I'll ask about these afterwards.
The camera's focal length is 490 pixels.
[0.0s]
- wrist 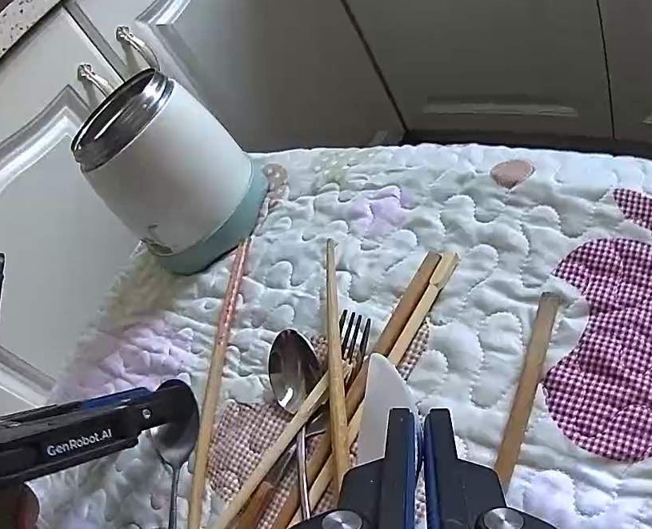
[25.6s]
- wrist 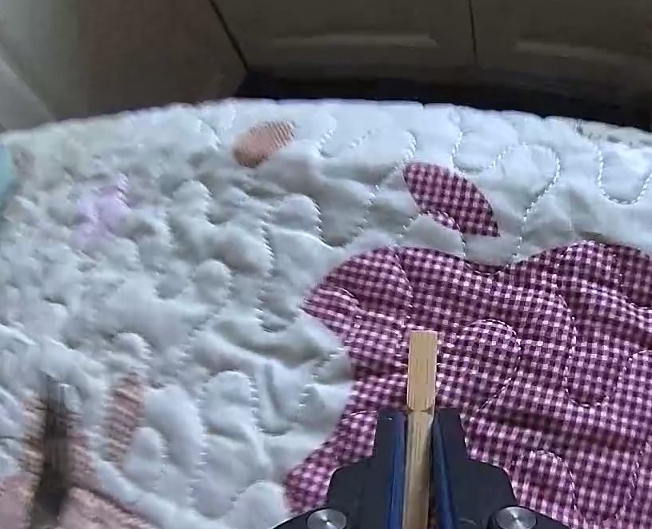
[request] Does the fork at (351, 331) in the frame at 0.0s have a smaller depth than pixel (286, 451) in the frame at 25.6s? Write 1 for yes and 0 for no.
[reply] 0
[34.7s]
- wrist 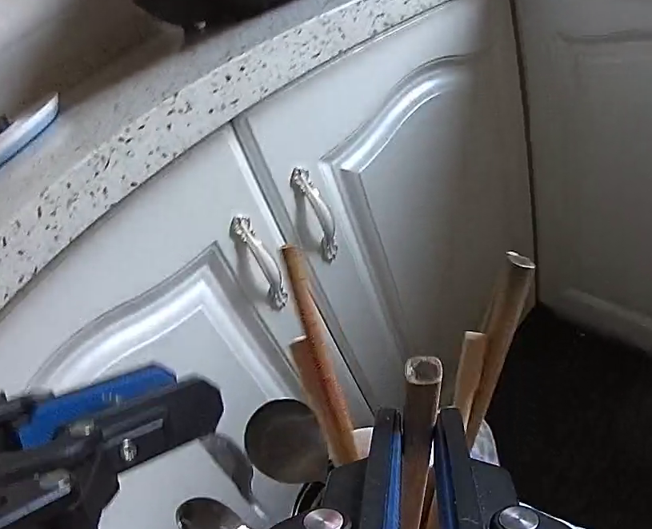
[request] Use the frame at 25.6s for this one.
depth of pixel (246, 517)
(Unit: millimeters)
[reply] ~134 mm
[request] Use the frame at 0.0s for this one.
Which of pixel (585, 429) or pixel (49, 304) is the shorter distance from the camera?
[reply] Pixel (585, 429)
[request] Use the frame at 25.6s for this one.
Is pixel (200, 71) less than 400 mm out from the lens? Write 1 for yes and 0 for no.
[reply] 0
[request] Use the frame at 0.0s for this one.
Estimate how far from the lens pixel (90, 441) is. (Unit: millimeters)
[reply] ~188 mm
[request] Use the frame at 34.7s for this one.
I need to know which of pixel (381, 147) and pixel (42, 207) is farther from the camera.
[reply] Pixel (381, 147)
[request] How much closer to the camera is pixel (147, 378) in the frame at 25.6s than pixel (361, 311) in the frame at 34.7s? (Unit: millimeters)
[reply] 407 mm
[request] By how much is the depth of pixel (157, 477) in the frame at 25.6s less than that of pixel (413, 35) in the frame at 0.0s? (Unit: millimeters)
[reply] 699 mm
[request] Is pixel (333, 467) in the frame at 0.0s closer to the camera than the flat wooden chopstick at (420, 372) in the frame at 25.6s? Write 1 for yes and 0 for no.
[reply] 0
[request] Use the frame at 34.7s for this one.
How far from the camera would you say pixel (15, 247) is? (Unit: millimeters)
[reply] ~274 mm
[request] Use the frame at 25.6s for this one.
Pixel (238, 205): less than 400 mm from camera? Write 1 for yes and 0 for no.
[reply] 1
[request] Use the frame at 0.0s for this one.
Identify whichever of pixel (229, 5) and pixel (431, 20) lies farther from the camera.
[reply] Pixel (431, 20)
